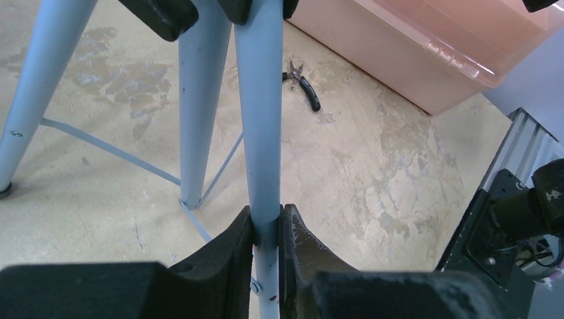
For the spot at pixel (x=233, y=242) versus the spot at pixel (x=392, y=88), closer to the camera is the spot at pixel (x=233, y=242).
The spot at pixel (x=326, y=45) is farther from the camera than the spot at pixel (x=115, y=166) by 18.2 centimeters.
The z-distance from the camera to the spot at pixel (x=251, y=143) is 9.8 centimeters.
